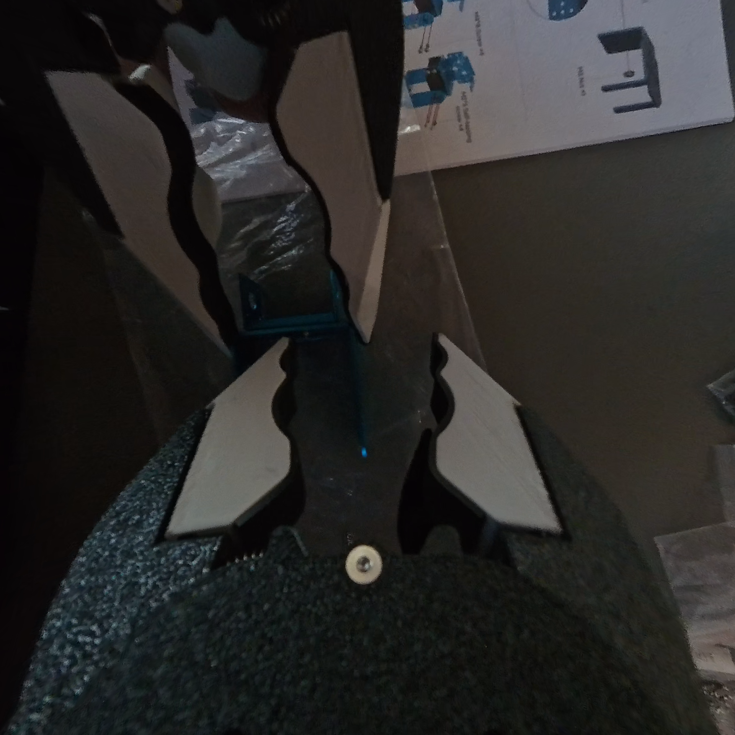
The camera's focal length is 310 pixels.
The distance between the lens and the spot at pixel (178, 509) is 64 mm.
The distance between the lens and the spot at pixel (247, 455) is 76 mm.
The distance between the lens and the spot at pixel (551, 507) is 64 mm.
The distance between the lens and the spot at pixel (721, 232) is 156 mm.
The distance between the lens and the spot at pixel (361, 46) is 77 mm.
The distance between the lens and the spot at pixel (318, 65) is 79 mm.
